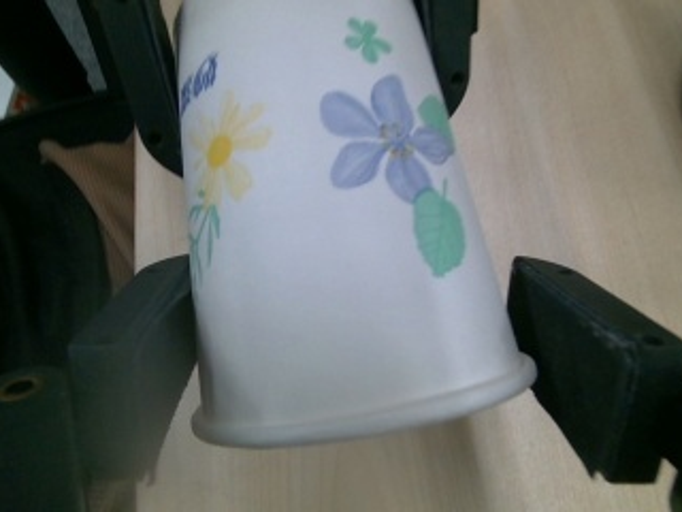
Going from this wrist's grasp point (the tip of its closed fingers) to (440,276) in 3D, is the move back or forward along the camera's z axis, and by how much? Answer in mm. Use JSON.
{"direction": "back", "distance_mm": 49}

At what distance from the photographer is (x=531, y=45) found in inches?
6.90

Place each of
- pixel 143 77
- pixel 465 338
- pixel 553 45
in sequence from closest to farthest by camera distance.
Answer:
pixel 465 338
pixel 143 77
pixel 553 45

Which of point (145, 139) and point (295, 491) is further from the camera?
point (295, 491)

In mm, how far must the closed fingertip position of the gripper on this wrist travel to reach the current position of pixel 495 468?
75

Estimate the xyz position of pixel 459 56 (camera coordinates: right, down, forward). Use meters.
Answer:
(0.025, -0.043, 0.101)

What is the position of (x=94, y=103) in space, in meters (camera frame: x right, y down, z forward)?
(-0.206, -0.127, 0.372)

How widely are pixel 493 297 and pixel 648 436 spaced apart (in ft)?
0.09

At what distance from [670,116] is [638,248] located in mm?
49

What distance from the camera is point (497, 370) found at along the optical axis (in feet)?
0.22

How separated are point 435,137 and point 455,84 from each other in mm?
42

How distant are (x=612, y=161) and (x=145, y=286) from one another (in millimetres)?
154

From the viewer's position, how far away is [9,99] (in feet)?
2.47

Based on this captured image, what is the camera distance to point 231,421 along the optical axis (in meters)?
0.06

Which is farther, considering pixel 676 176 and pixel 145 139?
pixel 676 176

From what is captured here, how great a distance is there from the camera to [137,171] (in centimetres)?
17.5

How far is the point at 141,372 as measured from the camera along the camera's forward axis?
0.06 metres

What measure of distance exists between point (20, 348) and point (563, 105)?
254 millimetres

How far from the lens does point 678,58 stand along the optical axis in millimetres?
168

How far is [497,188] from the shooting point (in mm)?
161

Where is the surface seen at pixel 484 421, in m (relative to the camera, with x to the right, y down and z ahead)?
(0.043, 0.050, 0.142)

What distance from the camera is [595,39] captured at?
0.570 ft

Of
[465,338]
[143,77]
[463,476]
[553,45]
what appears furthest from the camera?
[553,45]

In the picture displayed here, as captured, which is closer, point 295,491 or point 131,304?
point 131,304

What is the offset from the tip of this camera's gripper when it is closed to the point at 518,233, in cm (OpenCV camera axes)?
(5.7, -1.4, 4.4)

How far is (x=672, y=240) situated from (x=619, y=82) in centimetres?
5.9

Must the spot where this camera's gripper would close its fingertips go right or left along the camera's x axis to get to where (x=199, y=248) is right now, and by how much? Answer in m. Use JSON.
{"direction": "left", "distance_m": 0.023}
